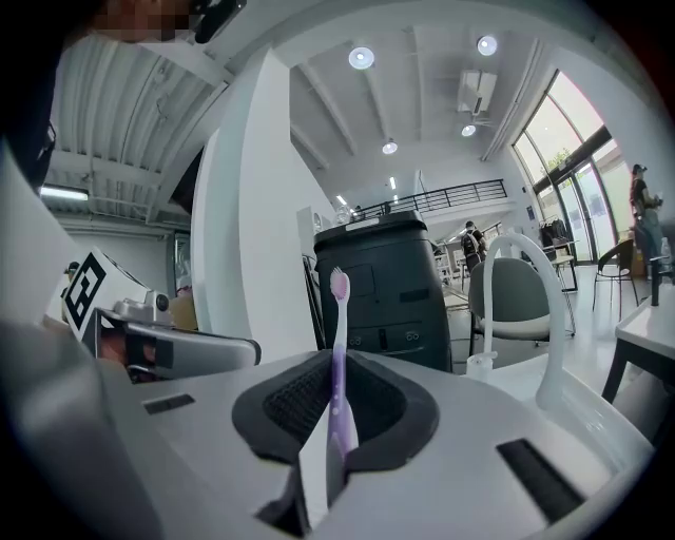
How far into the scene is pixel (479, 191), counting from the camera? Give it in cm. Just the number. 440.6
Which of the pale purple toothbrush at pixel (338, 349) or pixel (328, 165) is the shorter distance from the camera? pale purple toothbrush at pixel (338, 349)
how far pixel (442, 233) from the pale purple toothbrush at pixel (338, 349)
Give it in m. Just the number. 7.158
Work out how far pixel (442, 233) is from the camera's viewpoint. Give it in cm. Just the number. 573.5
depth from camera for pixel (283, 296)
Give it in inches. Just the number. 16.6
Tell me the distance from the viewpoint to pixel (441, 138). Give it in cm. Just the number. 424.5
